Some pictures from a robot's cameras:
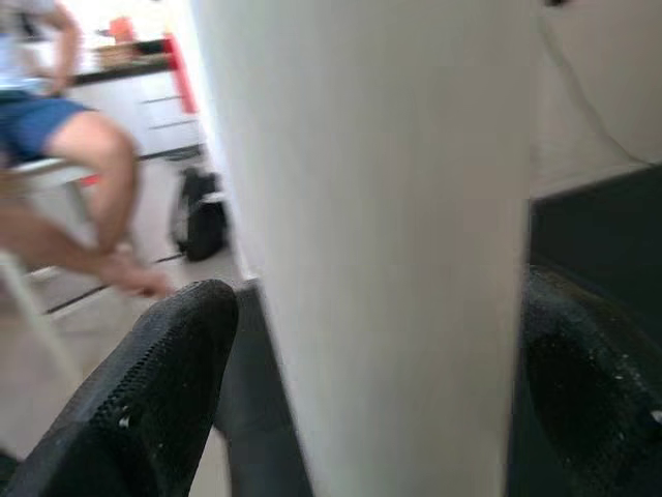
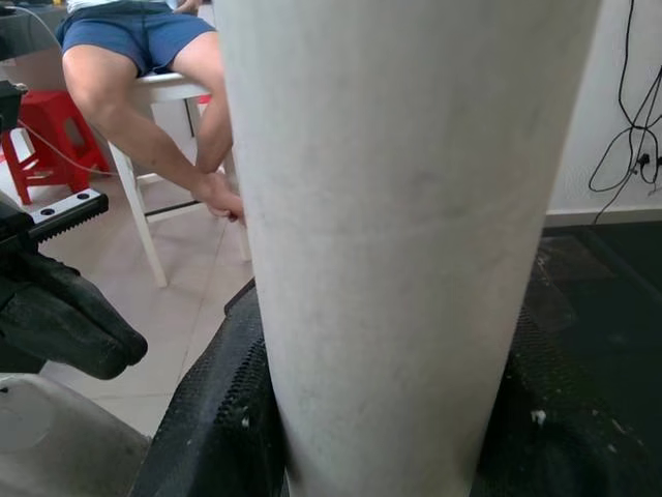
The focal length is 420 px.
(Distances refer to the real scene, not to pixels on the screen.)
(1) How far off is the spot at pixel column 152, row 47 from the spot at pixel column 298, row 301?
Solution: Approximately 1.244 metres.
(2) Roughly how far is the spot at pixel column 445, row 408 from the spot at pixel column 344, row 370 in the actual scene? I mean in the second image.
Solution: Straight line: 0.015 metres.
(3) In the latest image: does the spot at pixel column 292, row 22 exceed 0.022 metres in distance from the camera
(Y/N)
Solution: Y
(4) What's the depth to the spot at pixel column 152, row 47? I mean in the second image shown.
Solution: It's roughly 1.086 metres from the lens.
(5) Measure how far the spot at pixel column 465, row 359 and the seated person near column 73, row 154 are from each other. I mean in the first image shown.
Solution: Approximately 1.109 metres.
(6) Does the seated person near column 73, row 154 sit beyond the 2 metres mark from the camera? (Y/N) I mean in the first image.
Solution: N
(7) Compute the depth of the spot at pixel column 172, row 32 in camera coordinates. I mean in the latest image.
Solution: It's 1.048 metres away.
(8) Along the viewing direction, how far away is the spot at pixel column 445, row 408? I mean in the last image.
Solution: It's 0.055 metres away.
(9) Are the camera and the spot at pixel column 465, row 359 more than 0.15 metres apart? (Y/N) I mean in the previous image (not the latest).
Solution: N
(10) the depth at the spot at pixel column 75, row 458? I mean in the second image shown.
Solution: Looks like 0.301 metres.
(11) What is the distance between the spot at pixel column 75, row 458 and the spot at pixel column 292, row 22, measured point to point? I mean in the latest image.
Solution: About 0.359 metres.
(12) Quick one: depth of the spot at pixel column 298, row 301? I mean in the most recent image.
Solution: Somewhere near 0.051 metres.
